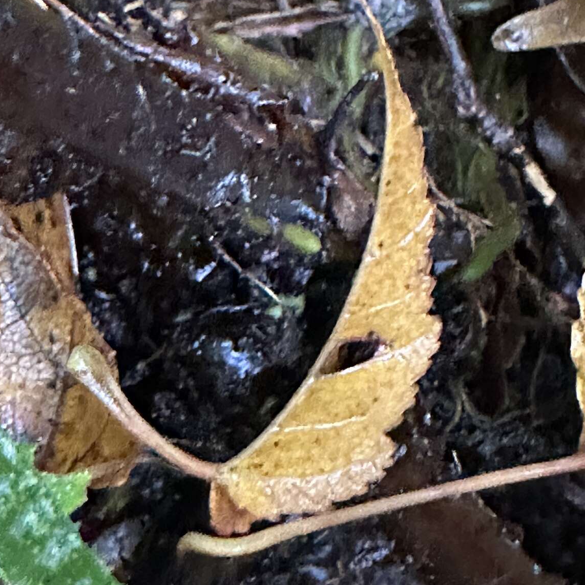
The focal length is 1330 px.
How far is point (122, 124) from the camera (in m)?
0.154
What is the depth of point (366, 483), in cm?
15.5
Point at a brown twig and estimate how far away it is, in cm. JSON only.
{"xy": [499, 129], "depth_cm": 17.2}
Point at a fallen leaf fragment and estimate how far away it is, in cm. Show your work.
Location: (334, 392)
Edges: (246, 526), (418, 127)
Apparent size = √((418 - 246)² + (526 - 127)²) = 434 px
Real size ≈ 5.0 cm
Distance from the camera = focal length · real size / apparent size = 1330 · 5.0 / 434 = 15.3 cm
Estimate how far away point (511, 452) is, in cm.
16.9
